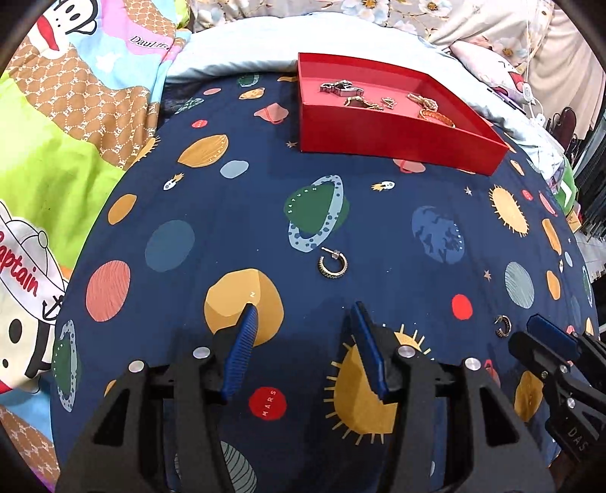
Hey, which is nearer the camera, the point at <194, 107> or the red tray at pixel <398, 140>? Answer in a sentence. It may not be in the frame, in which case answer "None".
Comparing the point at <194, 107> with the red tray at pixel <398, 140>, the nearer to the camera is the red tray at pixel <398, 140>.

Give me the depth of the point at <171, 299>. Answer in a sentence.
In camera coordinates, the point at <171, 299> has a depth of 125 mm.

